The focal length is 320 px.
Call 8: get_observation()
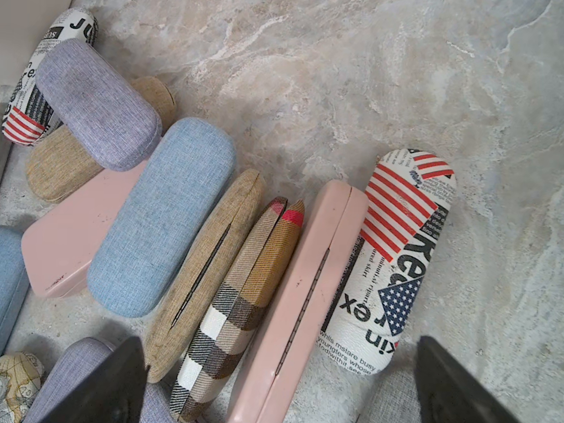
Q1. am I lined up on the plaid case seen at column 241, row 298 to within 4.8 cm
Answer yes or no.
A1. No

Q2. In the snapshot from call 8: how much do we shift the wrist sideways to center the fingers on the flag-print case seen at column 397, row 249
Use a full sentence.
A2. For the fingers to line up with the flag-print case seen at column 397, row 249, the hand should shift 8.5 cm right.

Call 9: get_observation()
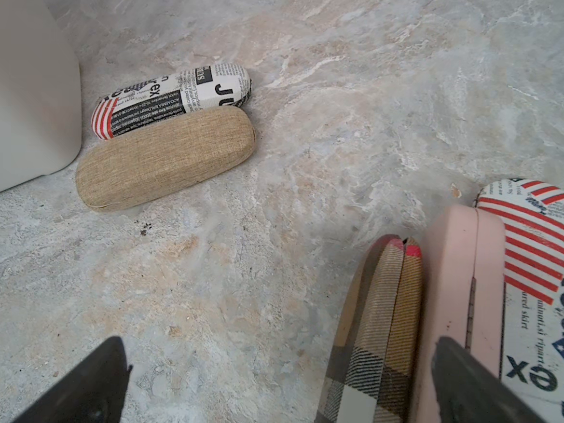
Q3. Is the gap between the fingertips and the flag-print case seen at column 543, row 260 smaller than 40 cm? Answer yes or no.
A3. Yes

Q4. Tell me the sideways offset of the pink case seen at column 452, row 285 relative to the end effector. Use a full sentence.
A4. The left-right offset of the pink case seen at column 452, row 285 with respect to the end effector is 9.0 cm right.

